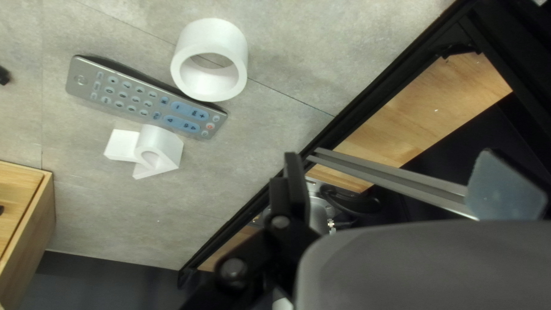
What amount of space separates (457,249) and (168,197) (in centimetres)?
48.1

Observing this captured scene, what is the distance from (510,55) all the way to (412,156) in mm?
224

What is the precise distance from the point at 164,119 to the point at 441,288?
315 millimetres

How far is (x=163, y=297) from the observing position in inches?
32.86

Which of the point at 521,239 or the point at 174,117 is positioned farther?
the point at 174,117

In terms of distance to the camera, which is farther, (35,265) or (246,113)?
(35,265)

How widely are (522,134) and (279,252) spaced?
34.7 centimetres

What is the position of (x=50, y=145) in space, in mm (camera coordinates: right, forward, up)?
(-286, 397, 19)

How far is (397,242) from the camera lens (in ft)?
0.266

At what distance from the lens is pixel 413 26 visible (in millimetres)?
281

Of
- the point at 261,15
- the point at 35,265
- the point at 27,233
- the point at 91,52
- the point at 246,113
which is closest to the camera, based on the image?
the point at 261,15

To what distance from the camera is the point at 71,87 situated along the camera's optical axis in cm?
29.0

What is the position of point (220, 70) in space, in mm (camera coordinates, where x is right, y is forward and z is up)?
(-52, 308, 89)

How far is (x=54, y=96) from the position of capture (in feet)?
1.101

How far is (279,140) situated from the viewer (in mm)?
401

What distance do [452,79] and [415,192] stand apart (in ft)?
0.514

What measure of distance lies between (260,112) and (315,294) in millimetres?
302

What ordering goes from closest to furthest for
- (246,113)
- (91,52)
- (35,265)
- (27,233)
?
(91,52) < (246,113) < (27,233) < (35,265)

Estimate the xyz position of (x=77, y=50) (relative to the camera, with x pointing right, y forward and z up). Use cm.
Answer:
(-18.6, 29.3, 10.3)

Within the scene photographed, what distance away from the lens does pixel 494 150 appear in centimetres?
14.4

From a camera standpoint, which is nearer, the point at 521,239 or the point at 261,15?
the point at 521,239

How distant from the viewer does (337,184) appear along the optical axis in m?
0.483

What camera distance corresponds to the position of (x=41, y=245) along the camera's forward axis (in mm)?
493
